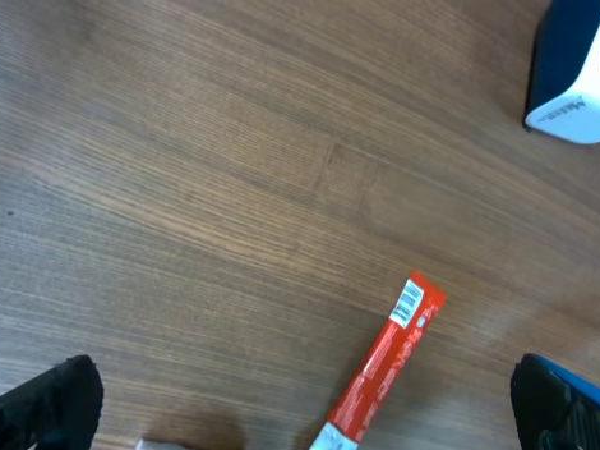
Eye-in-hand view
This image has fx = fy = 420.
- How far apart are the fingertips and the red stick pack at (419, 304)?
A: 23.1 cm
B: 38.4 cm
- A
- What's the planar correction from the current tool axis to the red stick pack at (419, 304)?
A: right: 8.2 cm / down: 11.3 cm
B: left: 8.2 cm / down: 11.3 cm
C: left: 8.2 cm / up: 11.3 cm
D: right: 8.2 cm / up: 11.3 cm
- A
